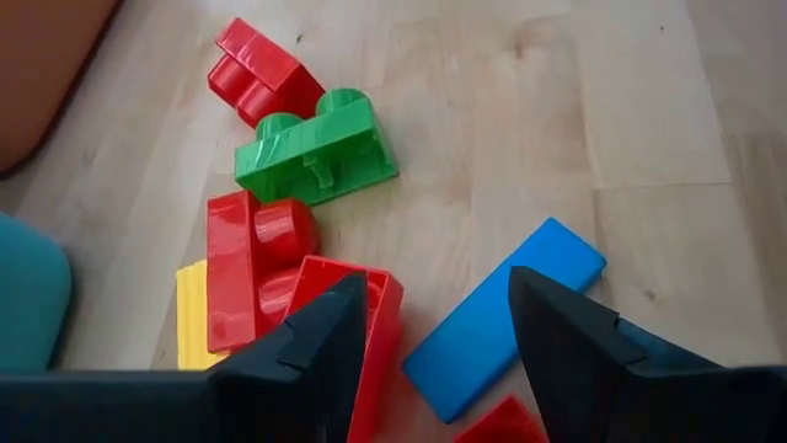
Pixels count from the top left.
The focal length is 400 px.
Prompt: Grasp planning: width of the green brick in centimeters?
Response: 4.1 centimeters or so.

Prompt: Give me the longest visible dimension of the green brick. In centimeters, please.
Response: About 6.2 centimeters.

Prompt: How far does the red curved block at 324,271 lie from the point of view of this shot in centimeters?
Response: Its depth is about 13.1 centimeters.

